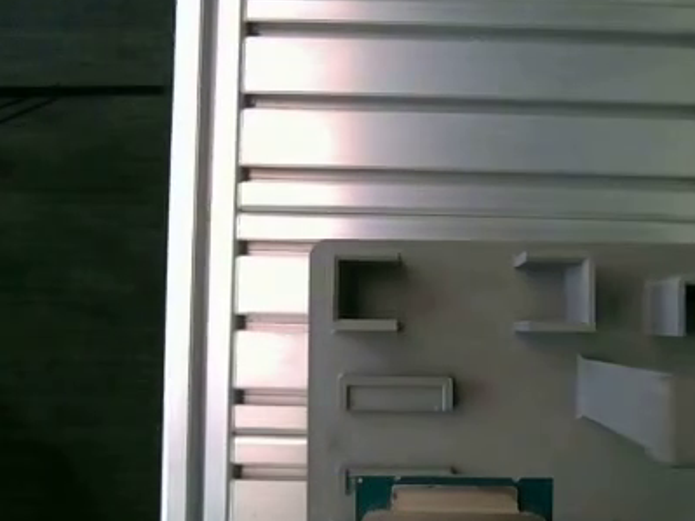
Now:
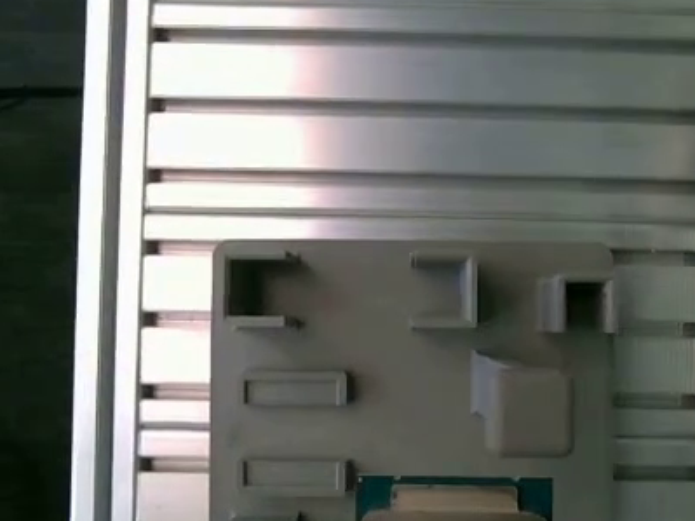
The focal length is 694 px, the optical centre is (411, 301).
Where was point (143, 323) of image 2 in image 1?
[235, 326]
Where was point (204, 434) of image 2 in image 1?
[300, 441]
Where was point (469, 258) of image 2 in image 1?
[586, 260]
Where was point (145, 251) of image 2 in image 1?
[237, 252]
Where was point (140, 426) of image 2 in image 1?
[233, 432]
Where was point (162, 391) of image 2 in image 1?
[253, 396]
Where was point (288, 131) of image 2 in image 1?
[384, 128]
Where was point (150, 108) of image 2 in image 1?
[242, 104]
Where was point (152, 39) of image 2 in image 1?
[244, 33]
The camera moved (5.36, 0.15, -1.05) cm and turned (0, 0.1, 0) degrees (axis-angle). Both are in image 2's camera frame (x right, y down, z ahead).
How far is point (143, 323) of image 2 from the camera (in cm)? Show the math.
Same point in image 1: (235, 326)
Lens distortion: small
Without the rotation = (235, 326) rotated by (0, -0.1, 0) degrees = (234, 326)
Disparity in x = 234 − 143 = 91 px
Pixels from centre = 234 − 411 = -177 px
Depth = (focal length × move right − pixels from centre × move ahead) / disparity = (694 × 5.36 − (-177) × (-1.05)) / 91 = (3719.84 − 185.85) / 91 = 3533.99 / 91 = 38.8 cm
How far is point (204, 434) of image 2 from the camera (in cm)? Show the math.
Same point in image 1: (300, 441)
Lens distortion: small
Without the rotation = (300, 441) rotated by (0, -0.1, 0) degrees = (299, 441)
Disparity in x = 299 − 204 = 95 px
Pixels from centre = 299 − 411 = -112 px
Depth = (focal length × move right − pixels from centre × move ahead) / disparity = (694 × 5.36 − (-112) × (-1.05)) / 95 = (3719.84 − 117.6) / 95 = 3602.24 / 95 = 37.9 cm
